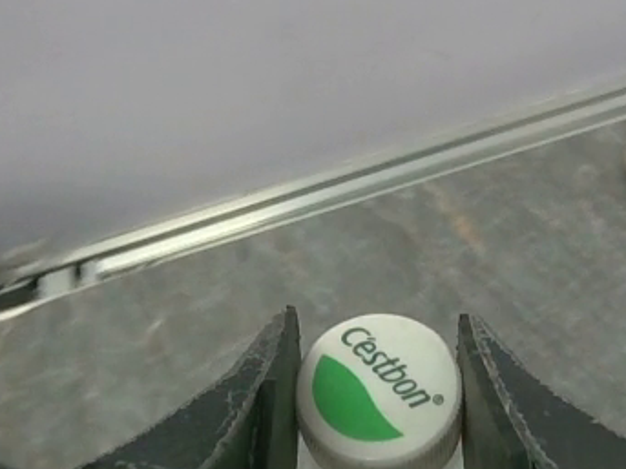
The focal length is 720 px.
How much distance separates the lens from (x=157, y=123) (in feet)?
1.608

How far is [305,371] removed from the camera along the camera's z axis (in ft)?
0.426

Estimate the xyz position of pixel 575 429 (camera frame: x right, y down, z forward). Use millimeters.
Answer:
(32, 24, 85)

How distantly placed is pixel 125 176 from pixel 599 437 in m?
0.474

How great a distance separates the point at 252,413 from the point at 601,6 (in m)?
0.499

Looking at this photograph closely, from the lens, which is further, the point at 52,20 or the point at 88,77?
the point at 88,77

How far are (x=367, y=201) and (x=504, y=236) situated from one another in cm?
9.6

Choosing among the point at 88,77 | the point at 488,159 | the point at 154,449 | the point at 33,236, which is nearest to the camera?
the point at 154,449

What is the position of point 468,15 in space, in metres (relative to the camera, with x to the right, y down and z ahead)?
(0.107, -0.150, 0.480)

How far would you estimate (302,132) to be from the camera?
0.531 metres

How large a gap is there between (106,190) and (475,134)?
0.273 m

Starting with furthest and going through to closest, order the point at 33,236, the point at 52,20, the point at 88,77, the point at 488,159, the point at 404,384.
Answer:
the point at 33,236
the point at 488,159
the point at 88,77
the point at 52,20
the point at 404,384

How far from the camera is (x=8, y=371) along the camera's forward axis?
1.525 feet

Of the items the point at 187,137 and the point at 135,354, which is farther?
the point at 187,137

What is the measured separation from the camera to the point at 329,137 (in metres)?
0.543

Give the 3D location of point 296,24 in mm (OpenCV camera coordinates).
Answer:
(-9, -132, 452)

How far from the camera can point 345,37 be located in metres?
0.469

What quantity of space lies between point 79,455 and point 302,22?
0.291 metres

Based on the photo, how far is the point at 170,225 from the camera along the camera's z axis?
53.7cm

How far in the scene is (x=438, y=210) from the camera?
1.566 feet

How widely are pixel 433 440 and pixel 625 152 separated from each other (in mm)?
421

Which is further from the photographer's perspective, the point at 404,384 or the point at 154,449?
the point at 404,384

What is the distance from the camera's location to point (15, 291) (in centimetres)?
52.1
